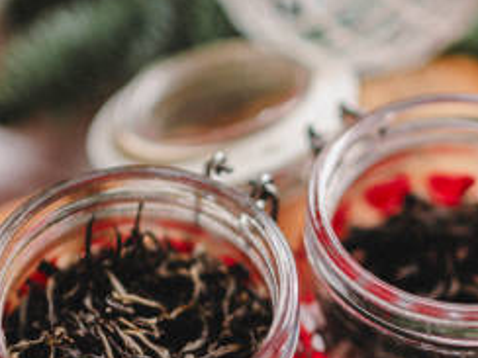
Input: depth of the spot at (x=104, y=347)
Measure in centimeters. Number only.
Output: 36.0
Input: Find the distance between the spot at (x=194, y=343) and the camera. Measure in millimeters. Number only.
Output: 365
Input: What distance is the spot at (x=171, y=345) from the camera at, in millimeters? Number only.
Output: 369
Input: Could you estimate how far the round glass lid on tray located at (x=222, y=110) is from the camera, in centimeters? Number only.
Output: 47.7
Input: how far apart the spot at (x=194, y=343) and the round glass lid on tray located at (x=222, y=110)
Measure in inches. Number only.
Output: 5.3
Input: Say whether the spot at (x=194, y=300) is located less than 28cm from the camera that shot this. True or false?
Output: false
